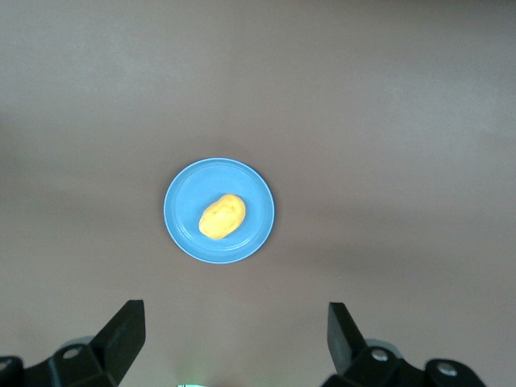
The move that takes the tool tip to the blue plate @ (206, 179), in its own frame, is 3 inches left, 2 inches up and 16 inches forward.
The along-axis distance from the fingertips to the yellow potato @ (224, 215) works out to 15 inches.
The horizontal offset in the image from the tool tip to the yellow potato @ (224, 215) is 2 inches left.
